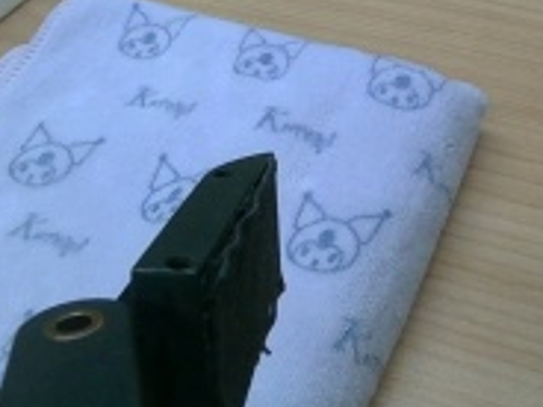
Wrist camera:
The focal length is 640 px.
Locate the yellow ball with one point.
not in this picture
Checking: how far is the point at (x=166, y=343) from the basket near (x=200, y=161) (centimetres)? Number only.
basket not found
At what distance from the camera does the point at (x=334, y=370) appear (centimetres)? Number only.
15.7
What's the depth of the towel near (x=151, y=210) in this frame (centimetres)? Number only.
20.0
